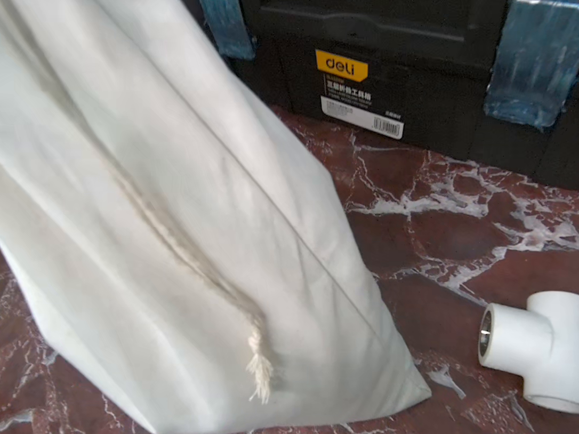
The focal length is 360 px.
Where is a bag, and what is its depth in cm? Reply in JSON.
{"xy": [31, 60], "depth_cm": 9.0}
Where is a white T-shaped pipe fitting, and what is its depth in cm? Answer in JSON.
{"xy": [536, 342], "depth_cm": 21.2}
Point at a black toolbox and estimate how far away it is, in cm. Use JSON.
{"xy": [386, 9], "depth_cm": 25.1}
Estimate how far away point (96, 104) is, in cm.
9.8
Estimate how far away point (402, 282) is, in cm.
28.2
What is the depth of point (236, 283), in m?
0.126
